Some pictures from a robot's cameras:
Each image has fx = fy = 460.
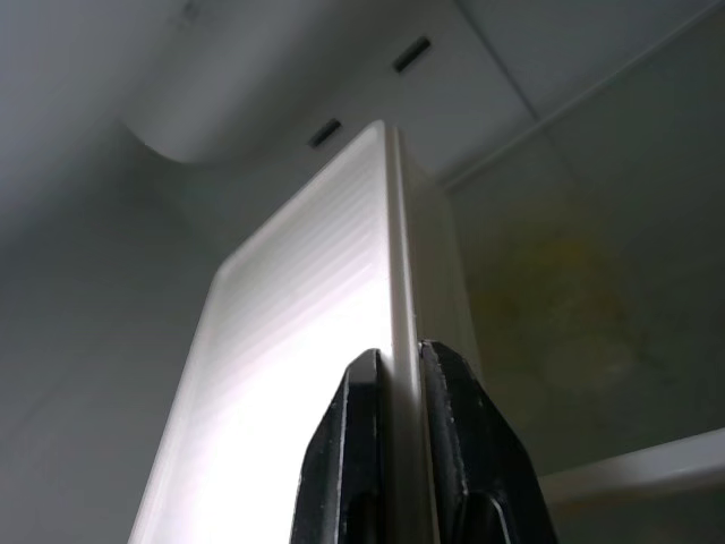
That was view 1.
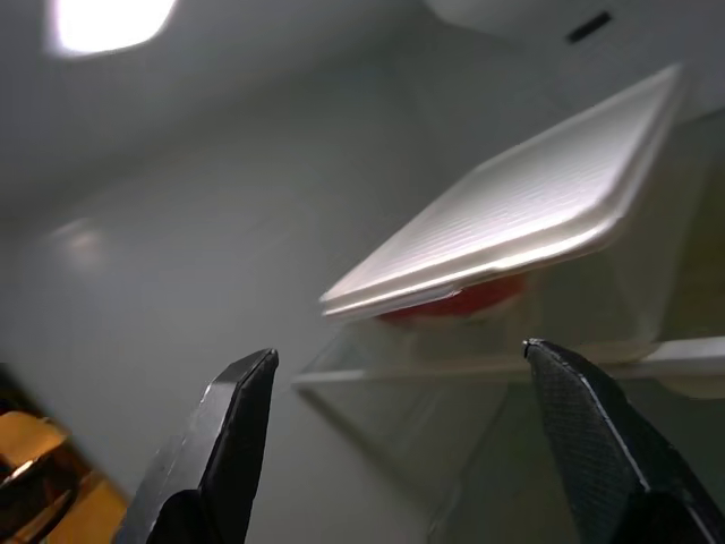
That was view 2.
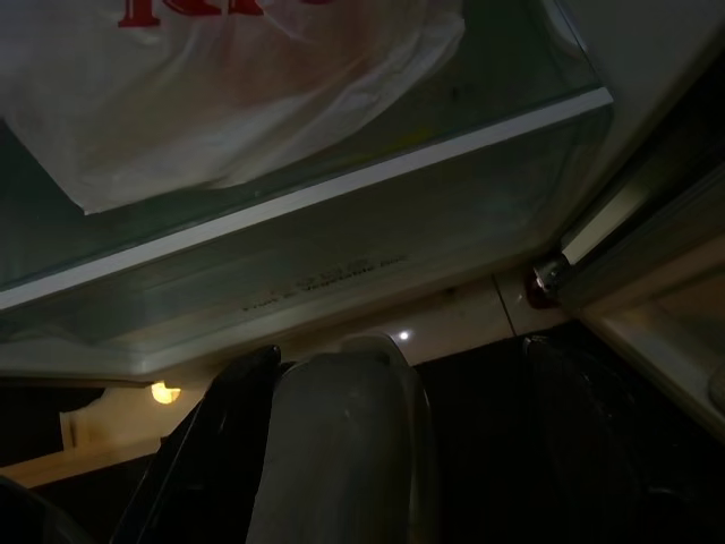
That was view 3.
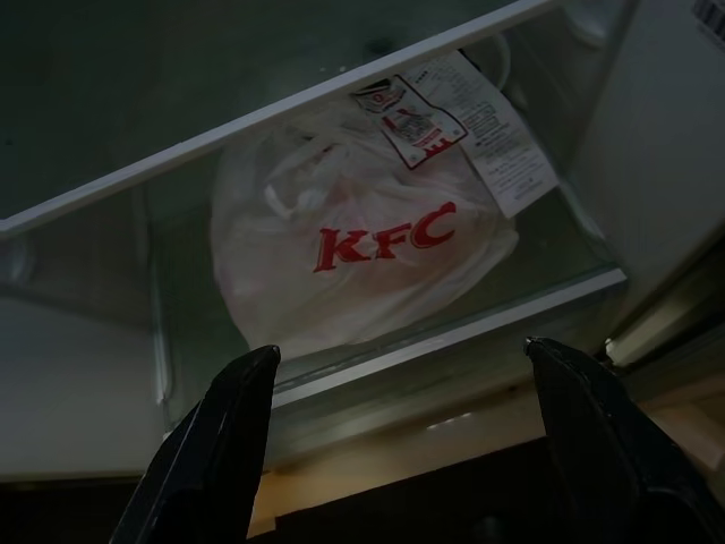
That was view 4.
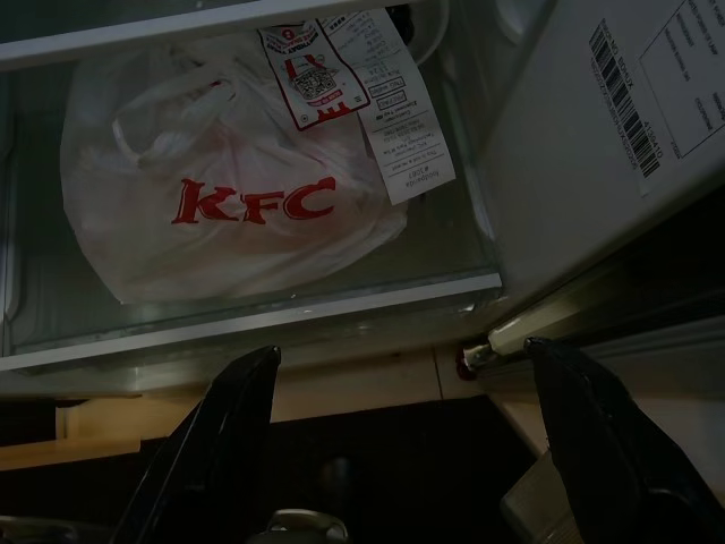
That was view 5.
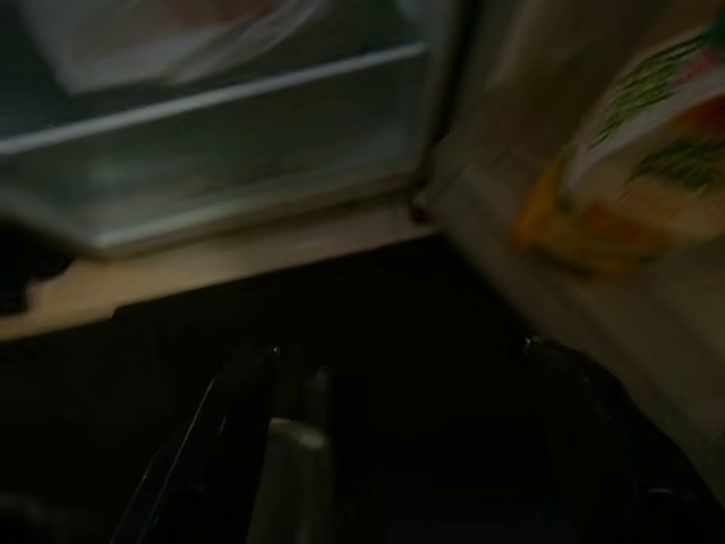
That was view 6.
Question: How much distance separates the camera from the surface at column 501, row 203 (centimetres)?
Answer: 34.3 cm

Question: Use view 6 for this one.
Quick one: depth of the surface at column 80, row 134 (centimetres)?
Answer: 40.4 cm

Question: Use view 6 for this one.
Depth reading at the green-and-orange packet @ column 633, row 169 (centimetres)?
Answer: 18.6 cm

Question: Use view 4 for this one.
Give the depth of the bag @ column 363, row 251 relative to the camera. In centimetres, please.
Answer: 34.2 cm

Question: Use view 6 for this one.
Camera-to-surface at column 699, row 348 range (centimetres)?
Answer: 31.4 cm

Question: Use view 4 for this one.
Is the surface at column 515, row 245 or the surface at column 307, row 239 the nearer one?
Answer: the surface at column 307, row 239

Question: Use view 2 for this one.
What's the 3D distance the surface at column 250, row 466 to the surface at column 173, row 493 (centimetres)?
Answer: 2.7 cm

